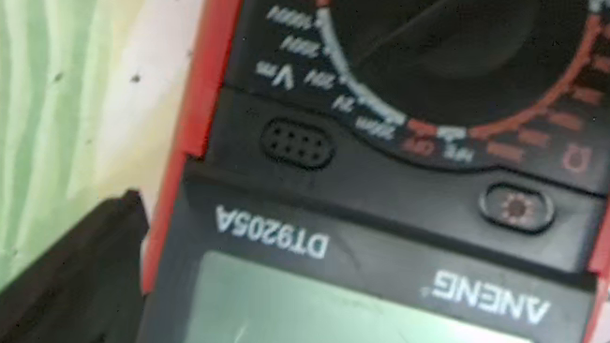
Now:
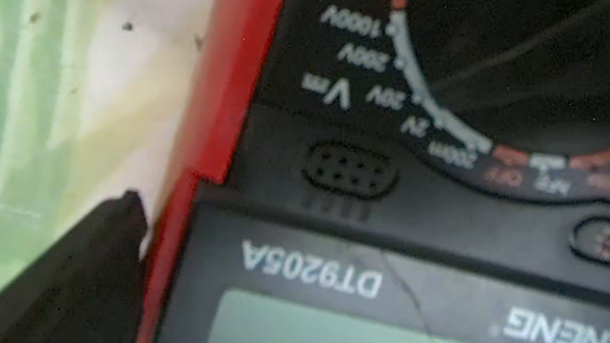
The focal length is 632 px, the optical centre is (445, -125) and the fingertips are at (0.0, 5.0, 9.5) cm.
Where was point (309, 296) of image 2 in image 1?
[270, 257]
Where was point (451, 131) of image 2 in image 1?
[372, 107]
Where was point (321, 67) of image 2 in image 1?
[270, 56]
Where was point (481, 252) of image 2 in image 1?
[406, 217]
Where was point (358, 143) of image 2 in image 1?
[302, 120]
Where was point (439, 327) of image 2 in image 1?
[378, 288]
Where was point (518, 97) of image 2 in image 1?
[418, 74]
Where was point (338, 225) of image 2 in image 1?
[291, 193]
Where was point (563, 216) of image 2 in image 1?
[471, 182]
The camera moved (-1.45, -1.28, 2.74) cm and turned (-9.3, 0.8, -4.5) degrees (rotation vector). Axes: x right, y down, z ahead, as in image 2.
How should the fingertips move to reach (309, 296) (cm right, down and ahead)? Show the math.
Match in image 1: (270, 257)
Lens distortion: small
Without the rotation = (270, 257) rotated by (9.3, -0.8, 4.5) degrees = (251, 116)
Parallax in y = 116 - 296 = -180 px
Pixels from centre = 116 - (-125) = 241 px
Depth = (focal length * move down - pixels from centre * move ahead) / parallax = (632 * (-1.28) - 241 * 2.74) / (-180) = (-808.96 - 660.34) / (-180) = -1469.3 / (-180) = 8.2 cm
Right of the camera ~ -1.8 cm
Down from the camera ~ 5.1 cm
From the fingertips = (right, down, depth) - fingertips = (-1.8, 5.1, 8.2) - (0.0, 5.0, 9.5) = (-1.8, 0.1, -1.3) cm
Would the fingertips close on that exact spot? yes
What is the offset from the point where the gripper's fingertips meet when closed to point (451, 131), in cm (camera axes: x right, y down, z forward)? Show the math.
Match in image 1: (372, 107)
Lens distortion: small
Without the rotation = (372, 107) rotated by (9.3, -0.8, 4.5) degrees = (353, -10)
Parallax in y = -10 - 131 = -141 px
Pixels from centre = -10 - (-125) = 115 px
Depth = (focal length * move down - pixels from centre * move ahead) / parallax = (632 * (-1.28) - 115 * 2.74) / (-141) = (-808.96 - 315.1) / (-141) = -1124.06 / (-141) = 8.0 cm
Right of the camera ~ 0.1 cm
Down from the camera ~ 3.0 cm
From the fingertips = (right, down, depth) - fingertips = (0.1, 3.0, 8.0) - (0.0, 5.0, 9.5) = (0.1, -2.0, -1.5) cm
Would the fingertips close on that exact spot? no
